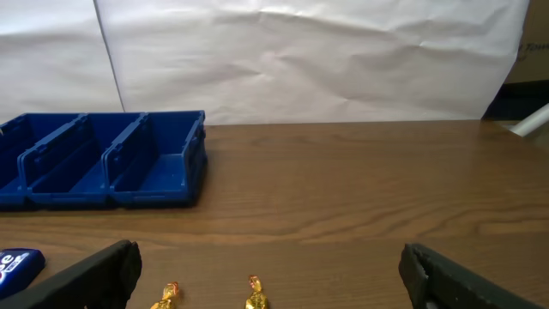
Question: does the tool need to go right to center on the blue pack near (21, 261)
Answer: nope

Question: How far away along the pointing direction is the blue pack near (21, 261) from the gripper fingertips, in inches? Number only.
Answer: 4.5

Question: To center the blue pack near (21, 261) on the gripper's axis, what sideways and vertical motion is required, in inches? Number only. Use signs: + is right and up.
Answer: -9.8, -5.7

